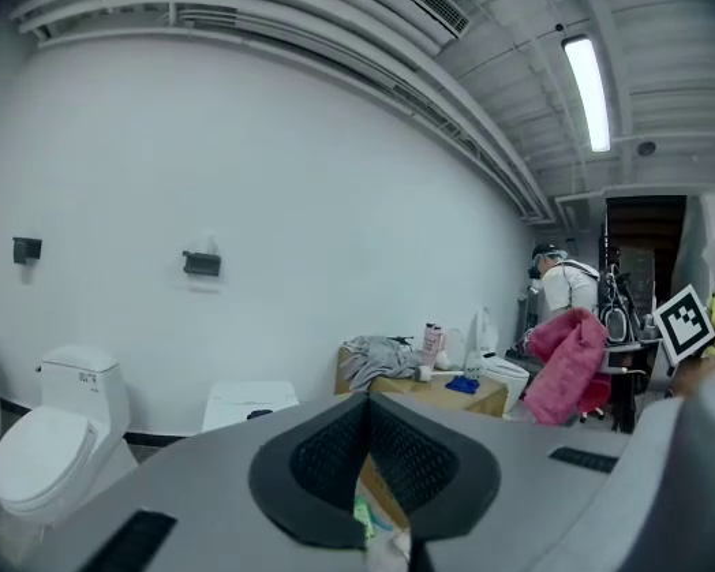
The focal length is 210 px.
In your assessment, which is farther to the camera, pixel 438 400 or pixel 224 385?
pixel 224 385

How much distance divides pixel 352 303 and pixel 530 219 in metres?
3.359

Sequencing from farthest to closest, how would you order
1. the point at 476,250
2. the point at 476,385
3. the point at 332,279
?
the point at 476,250
the point at 332,279
the point at 476,385

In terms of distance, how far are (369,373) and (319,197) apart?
0.985 metres

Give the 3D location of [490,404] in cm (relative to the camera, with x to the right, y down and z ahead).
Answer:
(58.0, 52.2, 71.9)

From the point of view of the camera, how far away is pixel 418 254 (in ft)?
4.998

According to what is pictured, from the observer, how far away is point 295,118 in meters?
1.012

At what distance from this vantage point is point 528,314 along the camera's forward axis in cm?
264.6

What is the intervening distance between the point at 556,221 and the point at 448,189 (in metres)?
2.600

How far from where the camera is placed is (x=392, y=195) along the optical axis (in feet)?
4.526

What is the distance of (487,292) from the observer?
214.6cm

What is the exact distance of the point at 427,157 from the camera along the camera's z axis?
155.8 cm

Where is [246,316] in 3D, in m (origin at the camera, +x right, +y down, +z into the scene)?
(-0.571, 0.151, 0.982)

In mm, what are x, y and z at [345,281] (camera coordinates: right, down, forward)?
(-71, -25, 1244)

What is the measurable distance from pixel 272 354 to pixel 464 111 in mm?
2260

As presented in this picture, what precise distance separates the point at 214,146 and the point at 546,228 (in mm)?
5125

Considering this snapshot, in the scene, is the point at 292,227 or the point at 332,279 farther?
the point at 332,279

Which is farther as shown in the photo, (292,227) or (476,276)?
(476,276)

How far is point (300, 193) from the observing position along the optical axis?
1.077 metres

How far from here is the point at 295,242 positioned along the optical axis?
108.3cm

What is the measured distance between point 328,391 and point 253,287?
2.590 ft

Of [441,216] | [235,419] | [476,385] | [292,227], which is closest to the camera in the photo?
[235,419]

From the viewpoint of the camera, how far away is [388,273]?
1.396 m
